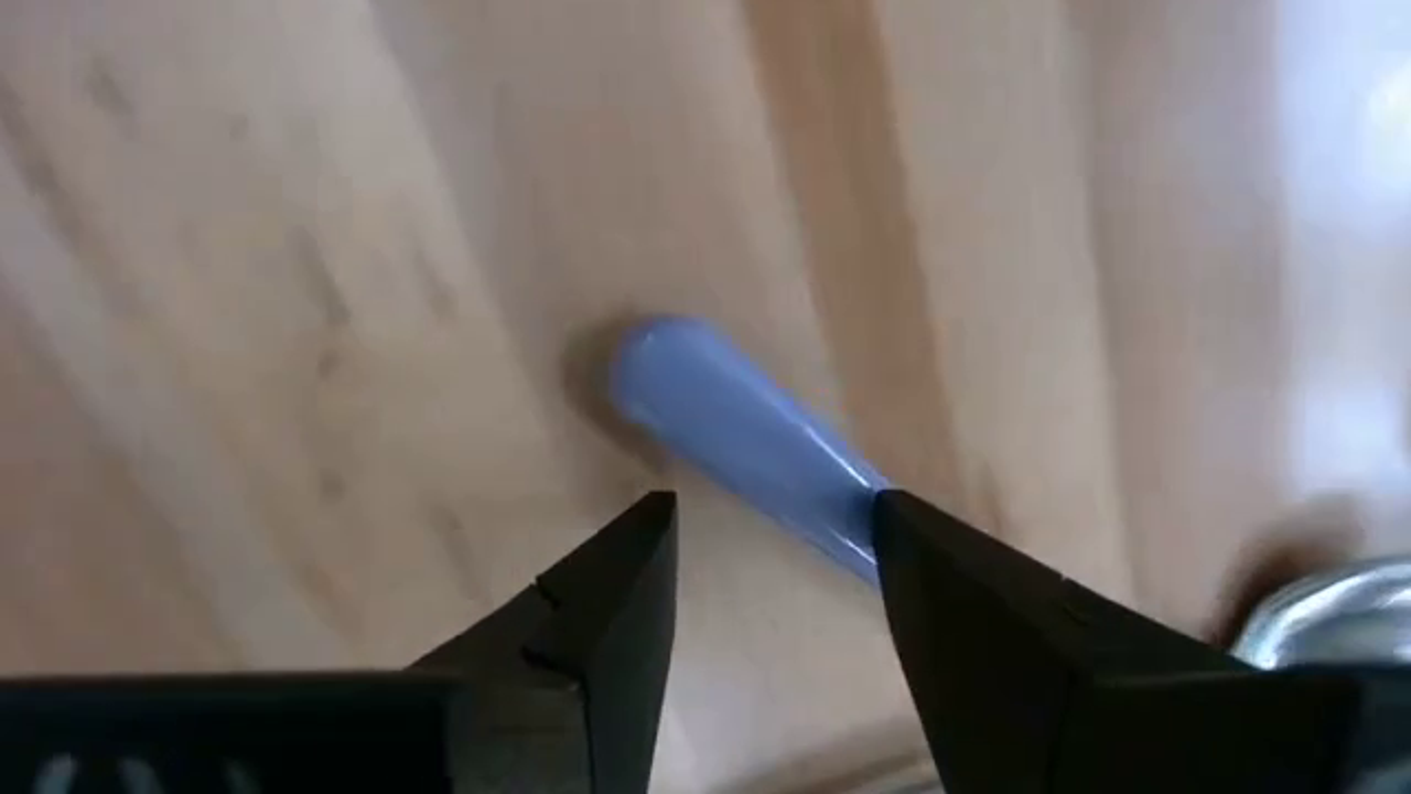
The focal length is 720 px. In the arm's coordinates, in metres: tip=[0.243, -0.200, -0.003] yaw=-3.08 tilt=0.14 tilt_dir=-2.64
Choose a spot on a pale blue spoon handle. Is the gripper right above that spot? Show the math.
Pale blue spoon handle: pixel (693, 389)
Spot straight below the gripper: (776, 498)
Gap right in the picture ≈ -0.014 m
Gap up in the picture ≈ 0.019 m
Picture right, in the arm's axes = (cos(yaw), sin(yaw)) = (cos(-3.08), sin(-3.08)) = (-0.998, -0.062)
Picture up, in the arm's axes = (-sin(yaw), cos(yaw)) = (0.062, -0.998)
Move = gap right * picture right + gap up * picture up = -0.014 * (-0.998, -0.062) + 0.019 * (0.062, -0.998) = (0.015, -0.018) m
Goal = tip + move = (0.243, -0.200) + (0.015, -0.018) = (0.258, -0.218) m
Distance to move = sqrt(0.015^2 + (-0.018)^2) = 0.023 m
Lined up (within 0.02 m)? 0.023 >= 0.02, so no
